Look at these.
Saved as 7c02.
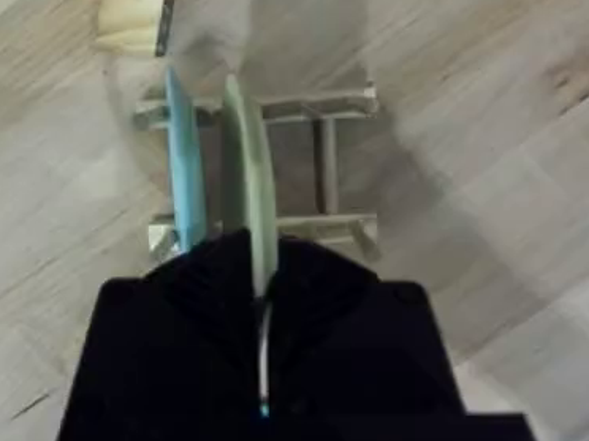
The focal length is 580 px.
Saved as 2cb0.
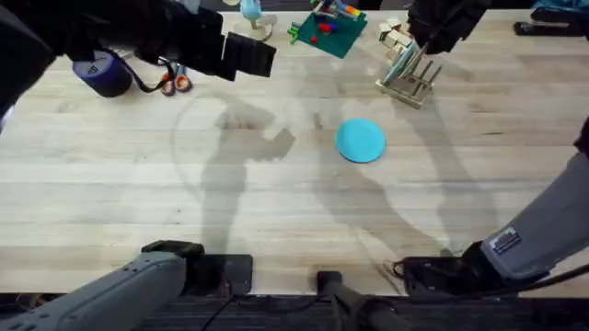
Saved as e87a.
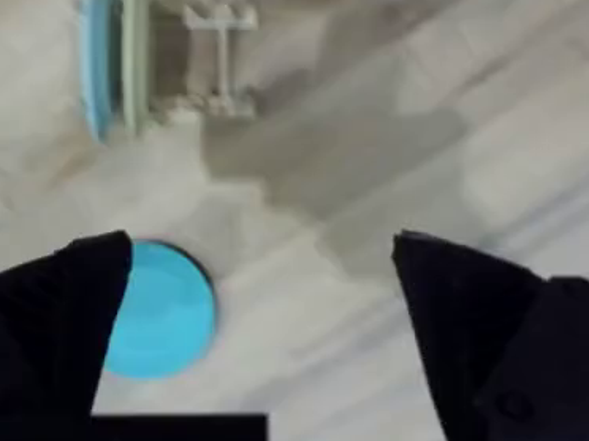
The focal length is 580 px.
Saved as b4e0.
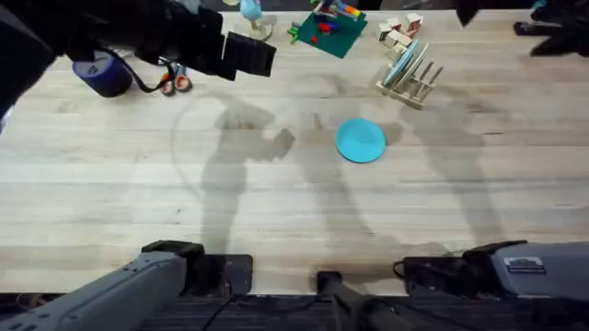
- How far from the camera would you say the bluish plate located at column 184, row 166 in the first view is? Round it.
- I'd say 22 cm.
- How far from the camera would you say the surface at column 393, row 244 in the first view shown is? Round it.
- About 34 cm.
